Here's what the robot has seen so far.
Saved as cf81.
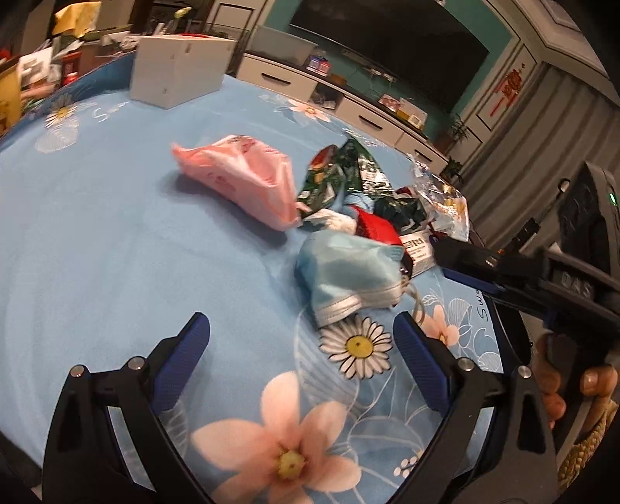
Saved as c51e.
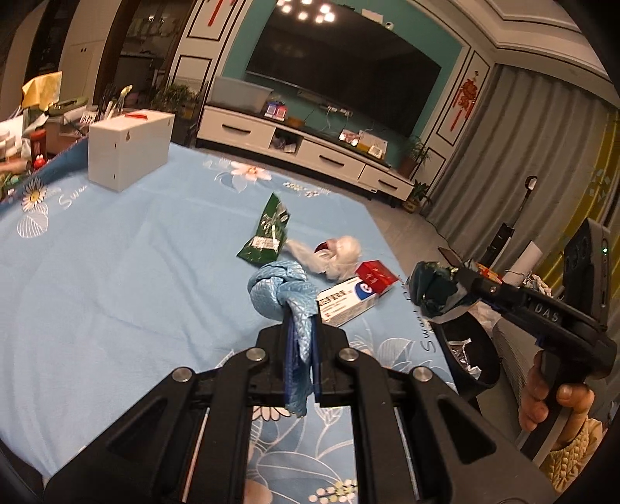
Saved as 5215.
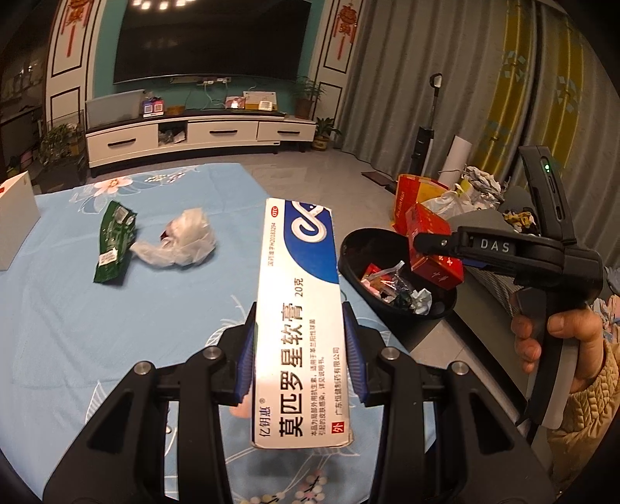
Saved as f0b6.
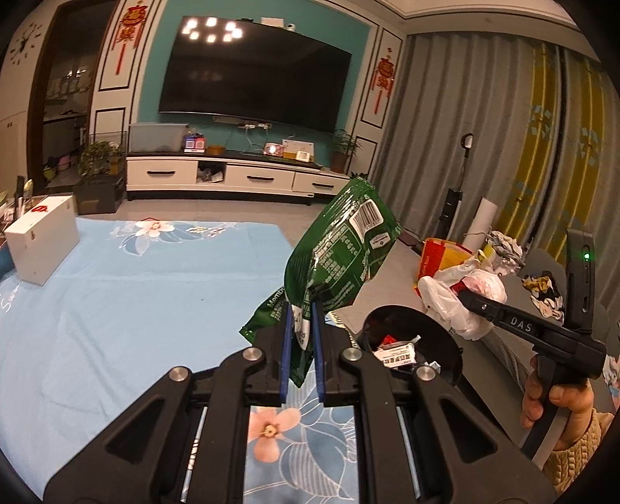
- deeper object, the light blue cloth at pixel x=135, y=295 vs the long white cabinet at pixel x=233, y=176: the long white cabinet
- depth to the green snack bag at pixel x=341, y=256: 11.8 cm
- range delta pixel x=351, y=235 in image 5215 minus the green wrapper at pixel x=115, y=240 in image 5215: 17.0 cm
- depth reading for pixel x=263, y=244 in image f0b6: 58.6 cm
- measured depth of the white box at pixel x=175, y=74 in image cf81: 24.2 cm
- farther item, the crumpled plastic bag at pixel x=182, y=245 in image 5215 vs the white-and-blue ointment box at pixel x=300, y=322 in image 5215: the crumpled plastic bag
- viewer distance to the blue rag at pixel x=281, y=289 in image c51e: 11.5 cm
